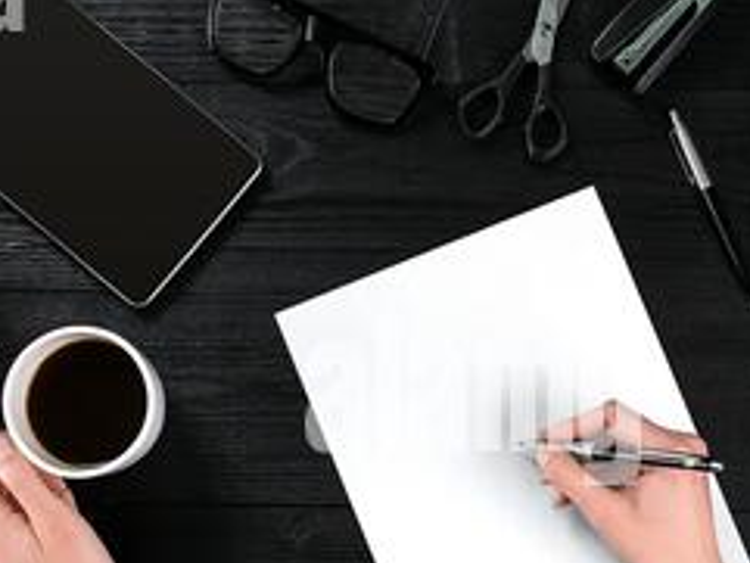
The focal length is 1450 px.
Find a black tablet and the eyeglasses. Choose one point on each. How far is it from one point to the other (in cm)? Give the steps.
Black tablet: at (85, 141), depth ≈ 87.6 cm
Eyeglasses: at (300, 29), depth ≈ 88.8 cm
Offset across the image ≈ 14.6 cm
Depth offset = 88.8 - 87.6 = 1.2 cm
Total distance = √(offset across the image² + depth offset²) = √(14.6² + 1.2²) = 14.6 cm
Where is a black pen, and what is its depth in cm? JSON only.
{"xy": [630, 455], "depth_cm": 84.7}
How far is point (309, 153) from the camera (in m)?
0.893
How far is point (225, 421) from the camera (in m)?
0.891
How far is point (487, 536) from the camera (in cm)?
89.4
